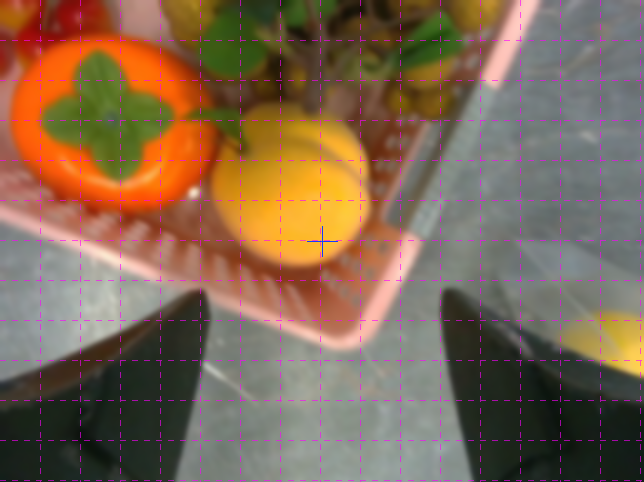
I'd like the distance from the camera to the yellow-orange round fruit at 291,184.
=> Somewhere near 7.7 inches.
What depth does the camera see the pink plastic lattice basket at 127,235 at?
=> It's about 8.1 inches away.
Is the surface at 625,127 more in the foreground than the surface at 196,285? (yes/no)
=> no
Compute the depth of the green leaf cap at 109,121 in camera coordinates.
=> Maybe 7.5 inches.
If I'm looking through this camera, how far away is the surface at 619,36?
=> 12.6 inches.
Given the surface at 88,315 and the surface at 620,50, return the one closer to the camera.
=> That's the surface at 88,315.
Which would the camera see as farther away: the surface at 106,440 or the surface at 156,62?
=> The surface at 156,62.
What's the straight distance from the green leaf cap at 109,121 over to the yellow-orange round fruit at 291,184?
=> Roughly 3.2 inches.
